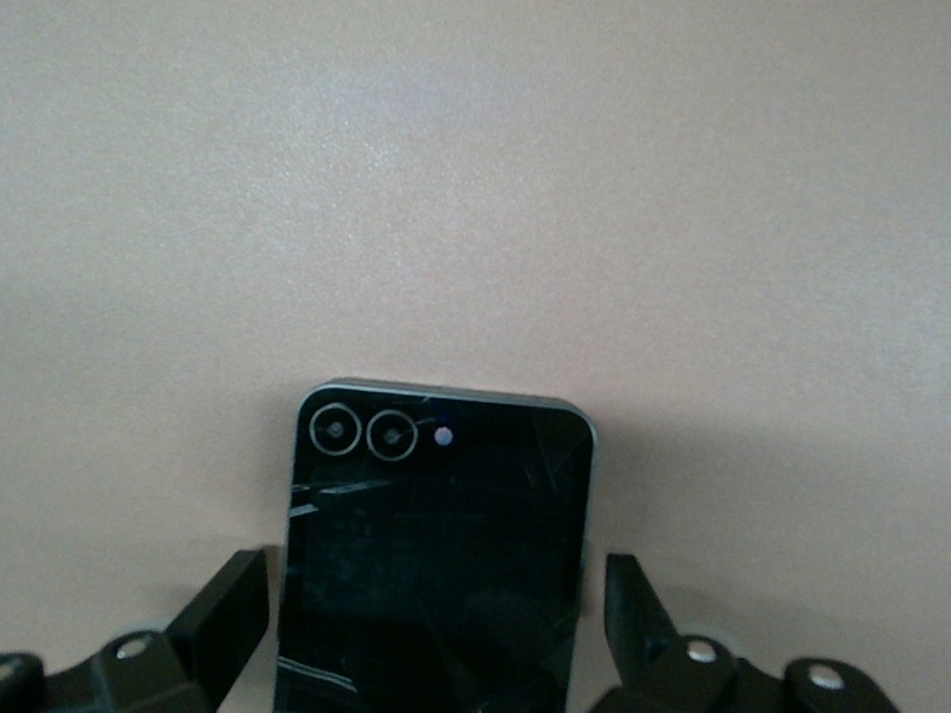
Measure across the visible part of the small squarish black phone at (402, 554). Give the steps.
Physical size ≈ 7.2 cm
Endpoints: (287, 543), (580, 571)
Size in the image = √((580 - 287)² + (571 - 543)²) = 294 px
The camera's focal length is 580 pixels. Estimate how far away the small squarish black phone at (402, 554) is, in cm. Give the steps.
Distance = focal length × physical size / size in the image = 580 × 7.2 / 294 = 14.2 cm
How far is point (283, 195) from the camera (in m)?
0.149
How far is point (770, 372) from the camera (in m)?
0.153
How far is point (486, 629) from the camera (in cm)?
14.0
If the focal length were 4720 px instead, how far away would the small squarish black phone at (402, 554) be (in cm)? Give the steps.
Distance = focal length × physical size / size in the image = 4720 × 7.2 / 294 = 115.6 cm
